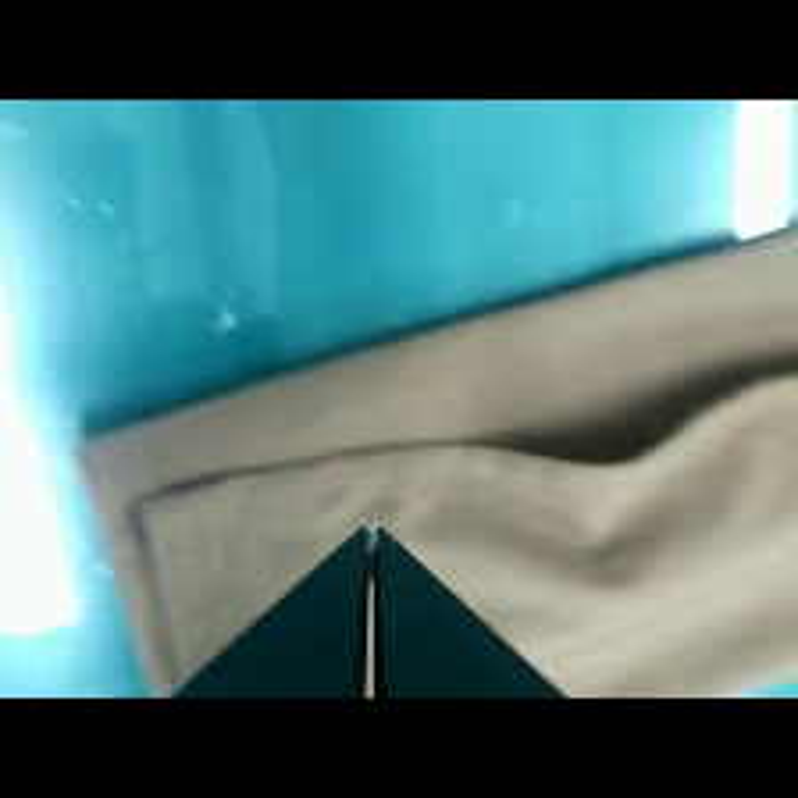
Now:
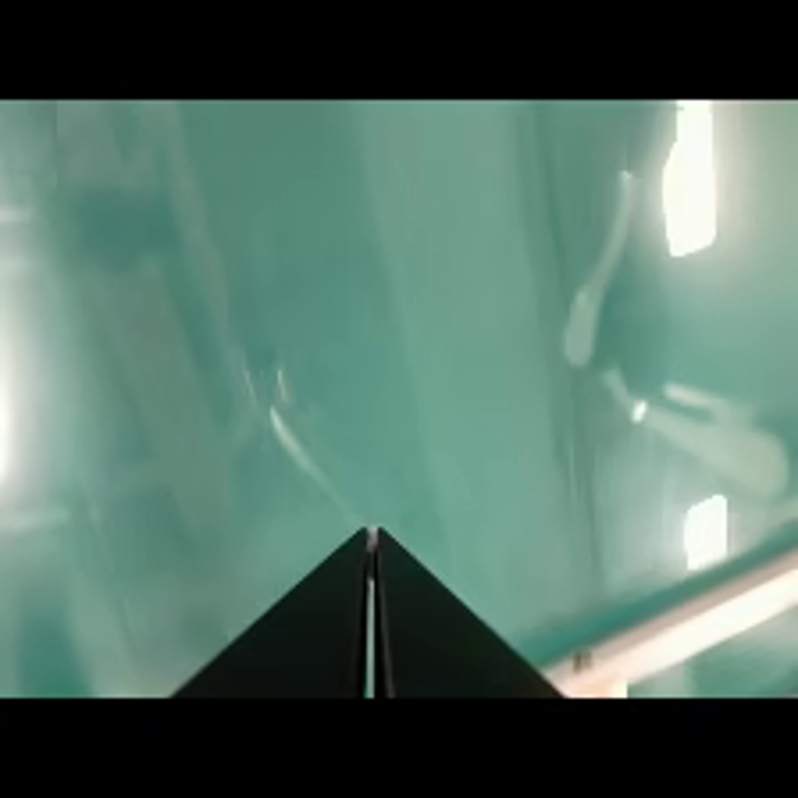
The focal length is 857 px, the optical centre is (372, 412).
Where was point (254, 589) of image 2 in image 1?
out of view
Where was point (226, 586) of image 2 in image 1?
out of view
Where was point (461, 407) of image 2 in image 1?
out of view
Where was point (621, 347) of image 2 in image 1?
out of view
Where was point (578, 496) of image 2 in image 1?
out of view
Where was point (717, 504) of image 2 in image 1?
out of view
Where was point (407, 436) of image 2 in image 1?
out of view
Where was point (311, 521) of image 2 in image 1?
out of view
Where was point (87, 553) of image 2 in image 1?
out of view
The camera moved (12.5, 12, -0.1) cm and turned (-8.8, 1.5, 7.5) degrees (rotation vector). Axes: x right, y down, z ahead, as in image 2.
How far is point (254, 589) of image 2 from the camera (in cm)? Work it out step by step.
Same point in image 1: out of view, so can't triangulate
Estimated depth ≈ 40.8 cm
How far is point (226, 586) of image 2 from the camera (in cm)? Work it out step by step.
Same point in image 1: out of view, so can't triangulate
Estimated depth ≈ 40.2 cm
